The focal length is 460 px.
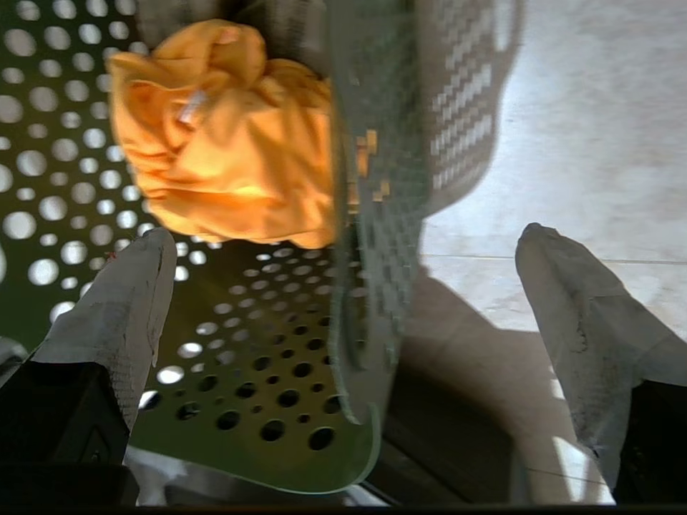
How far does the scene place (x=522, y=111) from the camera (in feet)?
1.422

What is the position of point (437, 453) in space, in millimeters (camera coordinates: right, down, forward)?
(101, 214, 510)

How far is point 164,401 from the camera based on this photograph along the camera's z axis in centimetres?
36.8

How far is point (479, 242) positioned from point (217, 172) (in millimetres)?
309

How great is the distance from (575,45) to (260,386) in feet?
1.260

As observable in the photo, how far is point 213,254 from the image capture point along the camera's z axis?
48.6 centimetres

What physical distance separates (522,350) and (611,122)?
0.890ft

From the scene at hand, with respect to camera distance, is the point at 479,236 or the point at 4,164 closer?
the point at 4,164

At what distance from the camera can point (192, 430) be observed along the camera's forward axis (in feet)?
1.134

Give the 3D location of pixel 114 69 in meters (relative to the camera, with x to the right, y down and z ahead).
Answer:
(-0.159, -0.130, 0.306)

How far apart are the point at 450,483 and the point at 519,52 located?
415 mm

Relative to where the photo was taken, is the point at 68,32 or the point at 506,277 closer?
the point at 68,32

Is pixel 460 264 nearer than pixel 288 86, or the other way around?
pixel 288 86

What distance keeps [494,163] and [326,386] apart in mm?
271

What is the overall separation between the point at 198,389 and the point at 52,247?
0.163 metres

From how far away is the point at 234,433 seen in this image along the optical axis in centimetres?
34.1

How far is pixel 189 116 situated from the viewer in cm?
31.3

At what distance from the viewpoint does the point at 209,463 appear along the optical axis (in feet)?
1.050

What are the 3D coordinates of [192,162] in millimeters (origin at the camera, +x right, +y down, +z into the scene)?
(-107, -67, 318)

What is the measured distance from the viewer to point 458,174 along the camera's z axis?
0.483 m

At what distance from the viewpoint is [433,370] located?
621mm
